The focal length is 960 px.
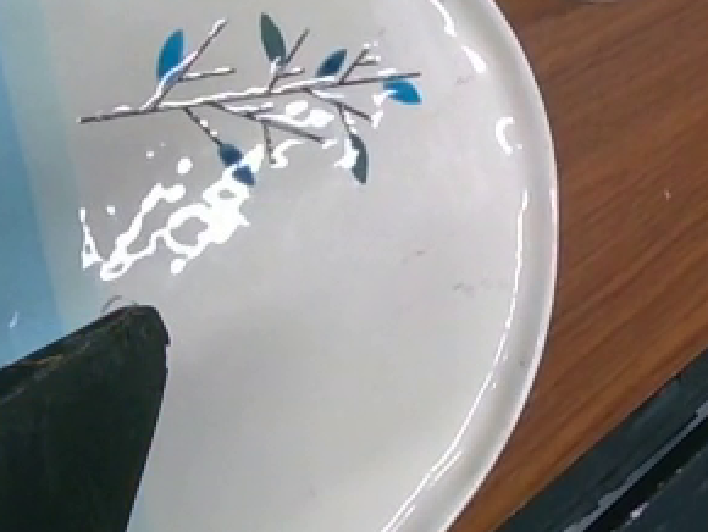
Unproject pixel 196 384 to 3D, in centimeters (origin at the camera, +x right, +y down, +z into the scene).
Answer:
(-3.7, 2.8, 24.4)

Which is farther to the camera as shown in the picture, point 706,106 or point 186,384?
point 706,106

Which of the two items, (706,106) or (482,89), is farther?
(706,106)

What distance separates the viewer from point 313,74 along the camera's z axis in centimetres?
24.5

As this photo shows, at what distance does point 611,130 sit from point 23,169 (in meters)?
0.189

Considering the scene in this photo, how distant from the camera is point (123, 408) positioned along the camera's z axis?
0.139 metres

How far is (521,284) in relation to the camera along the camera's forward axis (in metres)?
0.291

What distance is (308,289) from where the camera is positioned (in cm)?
25.6

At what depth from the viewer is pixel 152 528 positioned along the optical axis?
0.809 feet

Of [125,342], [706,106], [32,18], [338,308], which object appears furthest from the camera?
[706,106]

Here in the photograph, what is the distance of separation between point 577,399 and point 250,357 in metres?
0.135

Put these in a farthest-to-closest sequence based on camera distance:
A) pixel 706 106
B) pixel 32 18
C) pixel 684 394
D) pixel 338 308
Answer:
pixel 684 394 → pixel 706 106 → pixel 338 308 → pixel 32 18

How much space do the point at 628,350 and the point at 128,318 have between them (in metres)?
0.240

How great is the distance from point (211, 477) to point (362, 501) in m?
0.046

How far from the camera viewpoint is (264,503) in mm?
258

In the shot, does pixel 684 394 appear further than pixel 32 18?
Yes

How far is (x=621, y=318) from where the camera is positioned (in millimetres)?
336

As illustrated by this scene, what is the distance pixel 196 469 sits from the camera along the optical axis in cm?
24.8

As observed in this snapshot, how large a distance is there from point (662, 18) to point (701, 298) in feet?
0.365

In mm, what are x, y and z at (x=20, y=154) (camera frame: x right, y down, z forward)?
(-71, -24, 215)

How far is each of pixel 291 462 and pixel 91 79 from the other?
0.110 meters

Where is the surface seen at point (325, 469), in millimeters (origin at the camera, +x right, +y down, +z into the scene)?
(-7, 54, 265)

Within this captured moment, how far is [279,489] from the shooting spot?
25.9cm
